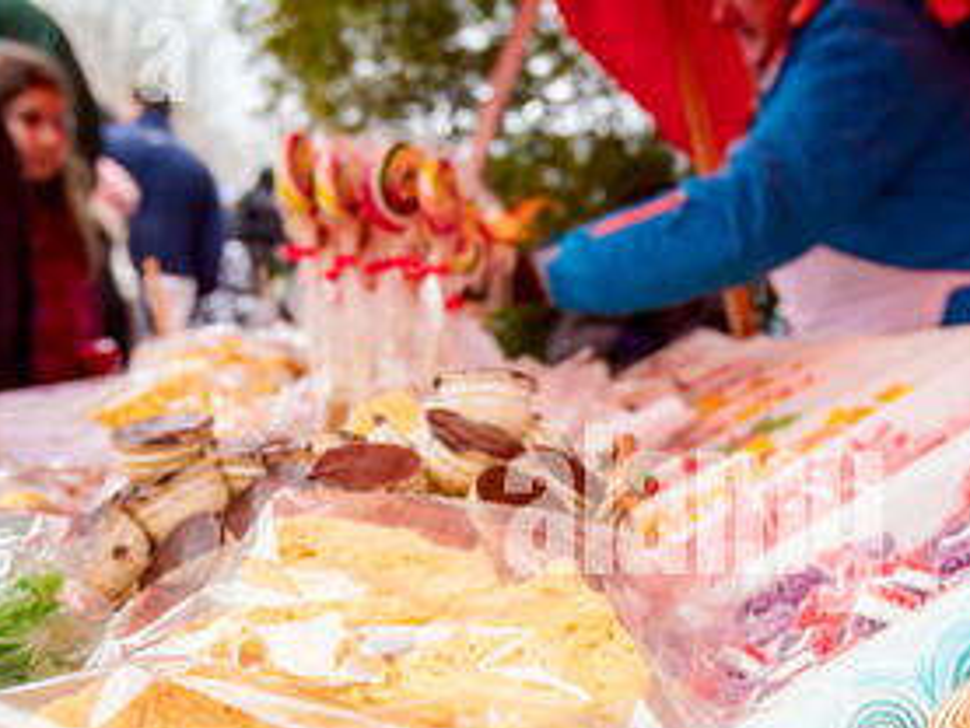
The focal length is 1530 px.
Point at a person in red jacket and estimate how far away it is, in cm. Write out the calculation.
Pixel: (54, 215)
Edge pixels: (19, 43), (82, 376)
Size in pixels = sqrt((82 - 19)^2 + (376 - 43)^2) = 339 px
Actual size ≈ 86.7 cm
Distance from the camera = focal length * actual size / size in pixels = 1530 * 86.7 / 339 = 391.3 cm
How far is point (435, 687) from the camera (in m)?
1.13
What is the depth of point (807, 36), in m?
2.61
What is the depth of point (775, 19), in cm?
273.1
